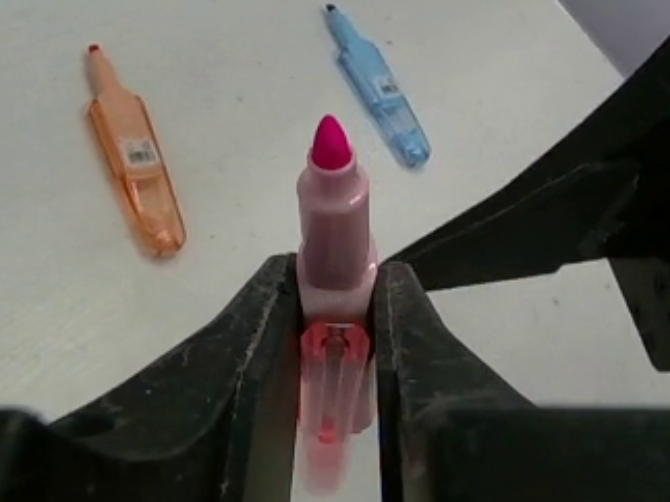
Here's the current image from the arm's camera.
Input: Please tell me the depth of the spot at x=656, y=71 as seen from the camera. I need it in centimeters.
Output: 19.5 cm
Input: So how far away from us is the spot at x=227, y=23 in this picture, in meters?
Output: 0.466 m
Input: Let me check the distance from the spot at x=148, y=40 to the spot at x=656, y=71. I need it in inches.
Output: 12.1 in
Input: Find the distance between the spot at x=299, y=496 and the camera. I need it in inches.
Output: 14.7 in
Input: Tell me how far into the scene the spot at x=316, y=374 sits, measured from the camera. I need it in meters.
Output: 0.147 m
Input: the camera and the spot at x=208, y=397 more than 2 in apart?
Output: yep
